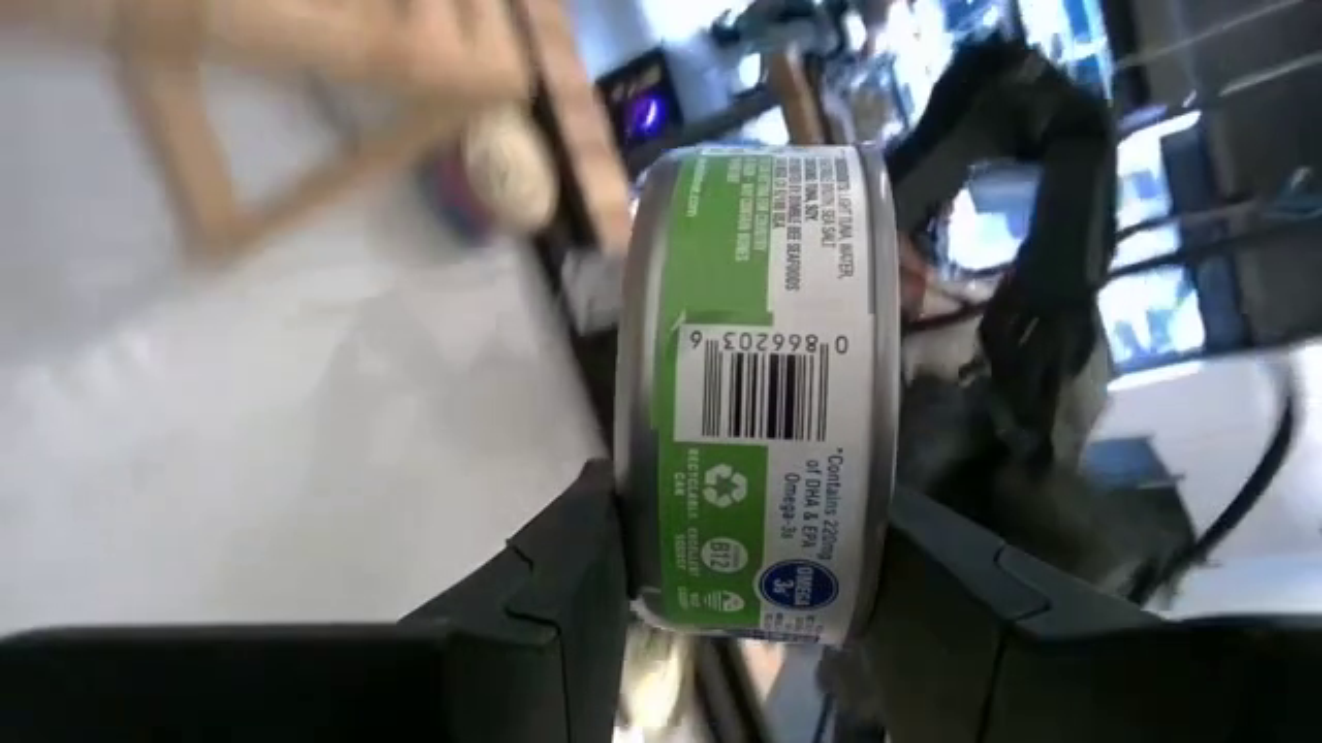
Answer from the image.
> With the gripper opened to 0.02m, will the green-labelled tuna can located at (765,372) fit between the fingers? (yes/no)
No
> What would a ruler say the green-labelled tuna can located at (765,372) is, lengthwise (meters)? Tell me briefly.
Best guess, 0.07m.
